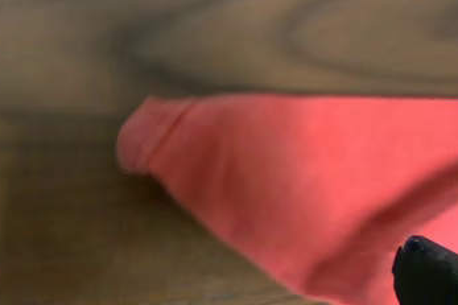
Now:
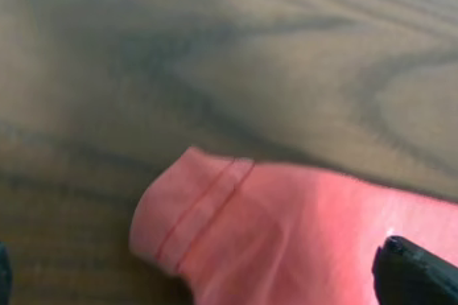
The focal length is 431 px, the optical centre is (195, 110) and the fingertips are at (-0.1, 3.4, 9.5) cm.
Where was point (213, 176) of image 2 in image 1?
[164, 113]
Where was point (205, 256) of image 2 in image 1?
[164, 160]
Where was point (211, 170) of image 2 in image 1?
[163, 110]
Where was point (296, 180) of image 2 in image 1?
[229, 104]
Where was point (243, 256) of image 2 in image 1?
[194, 158]
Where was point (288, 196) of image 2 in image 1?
[223, 115]
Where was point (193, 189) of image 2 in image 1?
[155, 123]
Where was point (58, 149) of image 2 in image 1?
[65, 120]
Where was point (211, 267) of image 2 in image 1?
[172, 166]
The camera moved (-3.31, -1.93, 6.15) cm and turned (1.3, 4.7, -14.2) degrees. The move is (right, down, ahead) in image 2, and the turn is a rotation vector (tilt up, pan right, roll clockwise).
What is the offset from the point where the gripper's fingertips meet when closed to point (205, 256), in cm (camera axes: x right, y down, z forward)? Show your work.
In image 1: (164, 160)
Lens distortion: small
With the camera's turn undone = (164, 160) rotated by (-1.3, -4.7, 14.2) degrees = (116, 157)
Parallax in y = 157 - 256 = -99 px
Pixels from centre = 157 - 110 = 47 px
Depth = (focal length * move down - pixels from centre * move ahead) / parallax = (431 * (-1.93) - 47 * 6.15) / (-99) = (-831.83 - 289.05) / (-99) = -1120.88 / (-99) = 11.3 cm
Right of the camera = (x - centre x) * depth / focal length = (205 - 195) * 11.3 / 431 = 0.3 cm
Down from the camera = (y - centre y) * depth / focal length = (256 - 110) * 11.3 / 431 = 3.8 cm
From the fingertips = (right, down, depth) - fingertips = (0.3, 3.8, 11.3) - (-0.1, 3.4, 9.5) = (0.4, 0.4, 1.8) cm
Would closing now pinch that exact spot? maybe
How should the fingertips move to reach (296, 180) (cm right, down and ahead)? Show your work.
In image 1: (229, 104)
Lens distortion: small
With the camera's turn undone = (229, 104) rotated by (-1.3, -4.7, 14.2) degrees = (193, 118)
Parallax in x = 193 - 296 = -103 px
Pixels from centre = 193 - 195 = -2 px
Depth = (focal length * move right - pixels from centre * move ahead) / parallax = (431 * (-3.31) - (-2) * 6.15) / (-103) = (-1426.61 - (-12.3)) / (-103) = -1414.31 / (-103) = 13.7 cm
Right of the camera = (x - centre x) * depth / focal length = (296 - 195) * 13.7 / 431 = 3.2 cm
Down from the camera = (y - centre y) * depth / focal length = (180 - 110) * 13.7 / 431 = 2.2 cm
From the fingertips = (right, down, depth) - fingertips = (3.2, 2.2, 13.7) - (-0.1, 3.4, 9.5) = (3.3, -1.2, 4.2) cm
Would closing now pinch that exact spot? no
